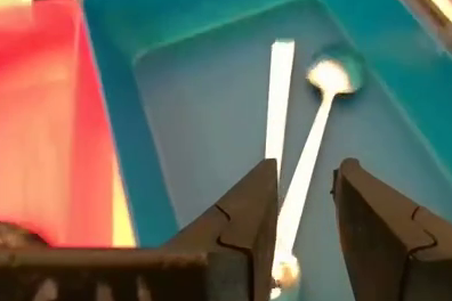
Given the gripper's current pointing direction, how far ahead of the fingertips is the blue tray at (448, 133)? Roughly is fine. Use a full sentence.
The approach-axis offset between the TCP and the blue tray at (448, 133) is 11cm.
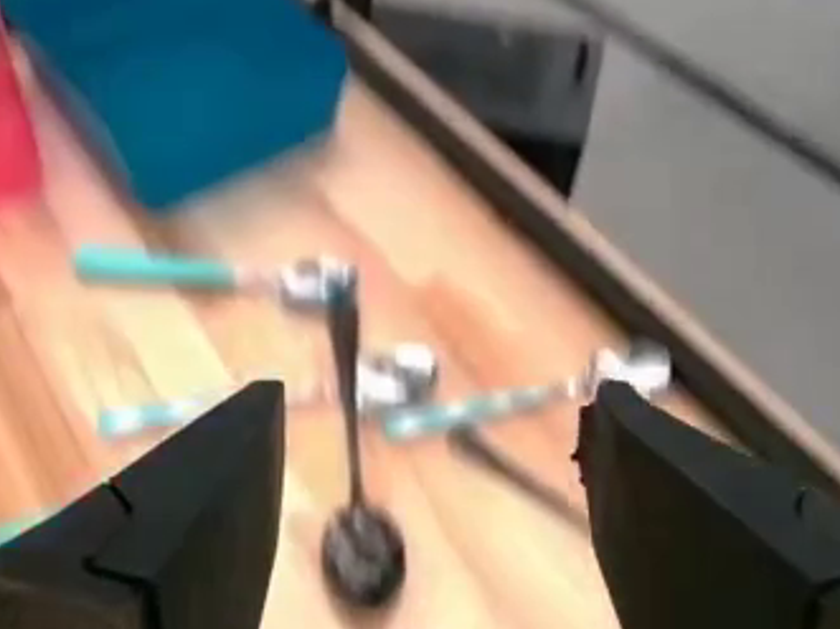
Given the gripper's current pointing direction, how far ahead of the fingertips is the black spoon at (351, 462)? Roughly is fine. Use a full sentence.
The approach-axis offset between the TCP and the black spoon at (351, 462) is 31cm.
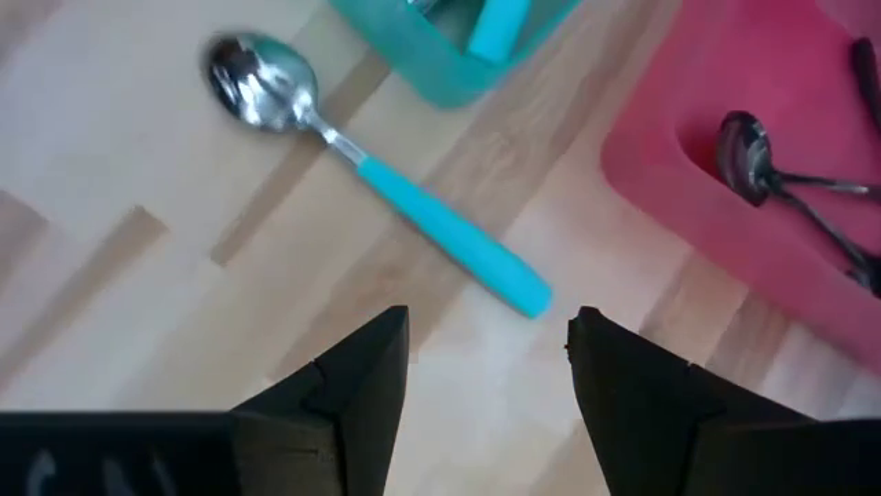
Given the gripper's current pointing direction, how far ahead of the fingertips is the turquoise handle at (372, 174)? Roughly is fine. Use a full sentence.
The approach-axis offset between the TCP and the turquoise handle at (372, 174) is 10cm.
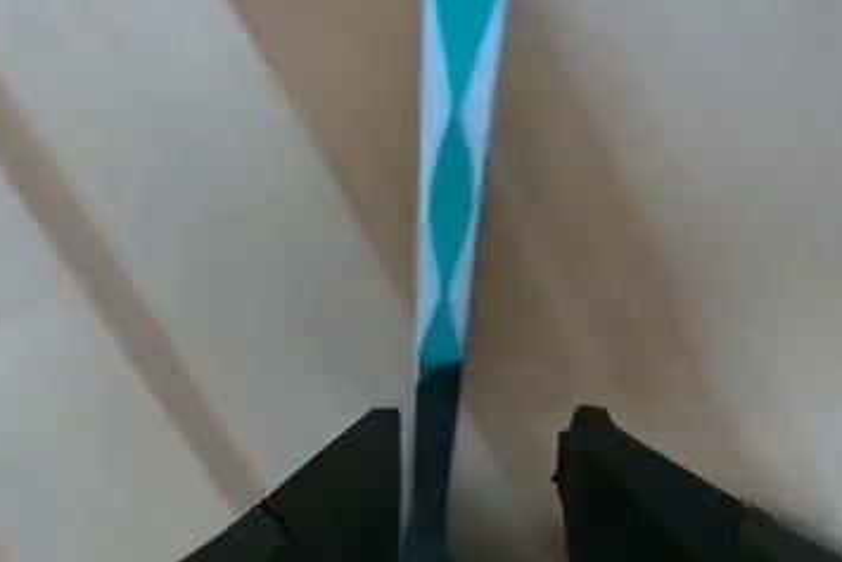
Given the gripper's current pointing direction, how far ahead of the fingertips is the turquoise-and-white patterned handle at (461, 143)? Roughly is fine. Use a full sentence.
The approach-axis offset between the TCP and the turquoise-and-white patterned handle at (461, 143) is 1cm.
